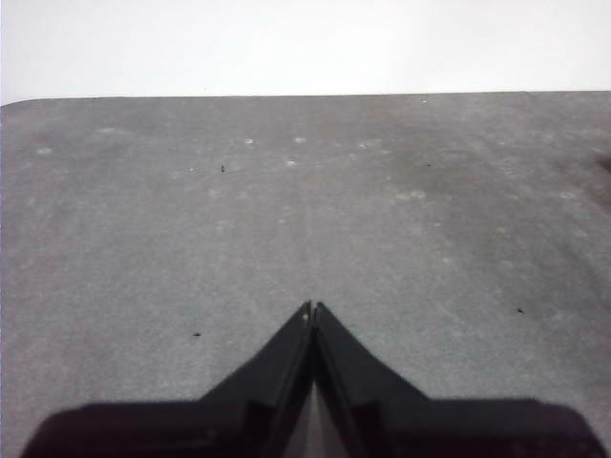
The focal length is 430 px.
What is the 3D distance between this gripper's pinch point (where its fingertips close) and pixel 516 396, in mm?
172

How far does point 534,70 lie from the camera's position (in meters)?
0.741

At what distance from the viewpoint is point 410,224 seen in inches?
15.42

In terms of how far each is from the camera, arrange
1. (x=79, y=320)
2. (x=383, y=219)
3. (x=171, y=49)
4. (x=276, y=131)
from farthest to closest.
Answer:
(x=171, y=49)
(x=276, y=131)
(x=383, y=219)
(x=79, y=320)

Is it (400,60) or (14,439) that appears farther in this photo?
(400,60)

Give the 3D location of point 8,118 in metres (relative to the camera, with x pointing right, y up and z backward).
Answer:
(-0.416, 0.152, -0.593)

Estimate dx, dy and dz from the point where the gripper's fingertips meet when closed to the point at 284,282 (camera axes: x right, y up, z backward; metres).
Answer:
(-0.020, -0.013, -0.187)

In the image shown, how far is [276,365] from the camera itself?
9.1 cm

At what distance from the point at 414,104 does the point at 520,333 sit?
0.487 metres

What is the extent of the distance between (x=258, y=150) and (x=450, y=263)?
0.281m

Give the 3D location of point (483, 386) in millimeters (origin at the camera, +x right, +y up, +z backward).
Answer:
(97, -90, -248)

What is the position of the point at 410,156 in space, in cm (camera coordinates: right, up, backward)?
(11.8, 8.9, -52.2)

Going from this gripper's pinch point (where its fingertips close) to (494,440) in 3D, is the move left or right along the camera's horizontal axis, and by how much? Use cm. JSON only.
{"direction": "right", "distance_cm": 2.2}

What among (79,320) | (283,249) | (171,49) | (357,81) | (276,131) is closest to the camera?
(79,320)

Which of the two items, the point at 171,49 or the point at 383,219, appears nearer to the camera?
the point at 383,219

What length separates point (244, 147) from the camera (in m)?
0.533

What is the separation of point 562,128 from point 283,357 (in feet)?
2.127

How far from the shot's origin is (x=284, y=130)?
584mm

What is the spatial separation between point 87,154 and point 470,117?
51.6cm

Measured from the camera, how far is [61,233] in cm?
36.6

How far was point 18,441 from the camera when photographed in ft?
0.701

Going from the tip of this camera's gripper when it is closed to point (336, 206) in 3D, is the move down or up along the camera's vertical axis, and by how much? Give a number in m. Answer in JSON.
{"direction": "up", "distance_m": 0.049}

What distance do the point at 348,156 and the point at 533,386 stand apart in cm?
33.0

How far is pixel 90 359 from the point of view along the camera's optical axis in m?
0.257

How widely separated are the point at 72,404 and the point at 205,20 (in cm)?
57.2

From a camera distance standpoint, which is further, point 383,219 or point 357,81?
point 357,81

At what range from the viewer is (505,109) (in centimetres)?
67.5
